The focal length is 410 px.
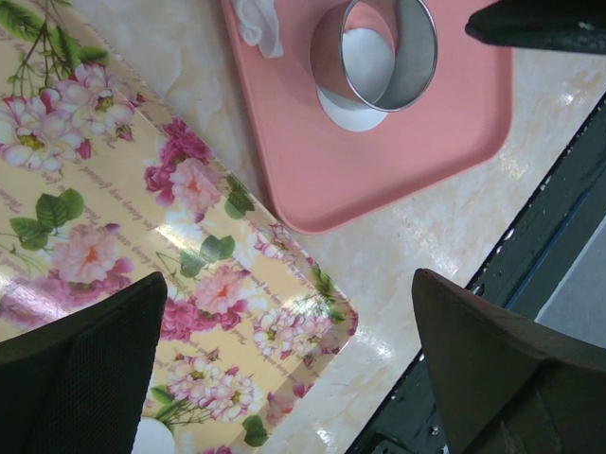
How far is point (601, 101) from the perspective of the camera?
0.415 metres

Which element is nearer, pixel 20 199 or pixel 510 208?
pixel 20 199

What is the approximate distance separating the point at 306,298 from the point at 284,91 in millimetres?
143

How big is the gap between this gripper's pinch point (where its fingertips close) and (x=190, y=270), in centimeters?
11.6

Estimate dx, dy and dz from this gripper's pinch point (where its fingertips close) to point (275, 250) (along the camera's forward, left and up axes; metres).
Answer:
(0.124, 0.015, 0.004)

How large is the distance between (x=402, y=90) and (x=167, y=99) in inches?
5.88

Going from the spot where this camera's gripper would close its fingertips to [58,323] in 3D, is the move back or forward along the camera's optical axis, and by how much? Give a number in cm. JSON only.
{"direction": "back", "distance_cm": 5.5}

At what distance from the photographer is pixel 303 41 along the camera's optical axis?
244mm

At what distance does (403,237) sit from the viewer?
33.2cm

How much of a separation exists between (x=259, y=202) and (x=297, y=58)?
91mm

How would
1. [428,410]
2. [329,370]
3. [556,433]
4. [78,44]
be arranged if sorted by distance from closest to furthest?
1. [556,433]
2. [78,44]
3. [329,370]
4. [428,410]

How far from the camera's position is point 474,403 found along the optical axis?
9.9cm

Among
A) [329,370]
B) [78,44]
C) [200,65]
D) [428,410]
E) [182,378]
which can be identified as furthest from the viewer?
[428,410]

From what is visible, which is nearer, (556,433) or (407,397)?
(556,433)

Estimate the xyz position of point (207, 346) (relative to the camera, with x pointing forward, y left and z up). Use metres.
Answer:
(0.265, 0.062, -0.078)

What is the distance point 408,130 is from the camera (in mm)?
302

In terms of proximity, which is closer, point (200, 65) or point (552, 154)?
point (200, 65)

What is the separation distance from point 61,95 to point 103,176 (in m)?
0.043

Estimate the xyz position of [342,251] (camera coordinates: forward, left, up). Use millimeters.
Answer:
(305, -29, -18)

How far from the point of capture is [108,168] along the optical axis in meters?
0.209

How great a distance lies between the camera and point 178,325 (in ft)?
0.821

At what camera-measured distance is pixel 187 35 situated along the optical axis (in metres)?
0.215

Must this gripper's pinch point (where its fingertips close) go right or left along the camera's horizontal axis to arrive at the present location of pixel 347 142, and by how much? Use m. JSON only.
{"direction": "right", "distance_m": 0.034}

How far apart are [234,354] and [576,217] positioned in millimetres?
386

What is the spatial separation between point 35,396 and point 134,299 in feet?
0.150

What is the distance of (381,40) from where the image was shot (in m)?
0.269

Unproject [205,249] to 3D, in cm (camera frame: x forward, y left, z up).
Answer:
(24.7, 5.9, -1.4)
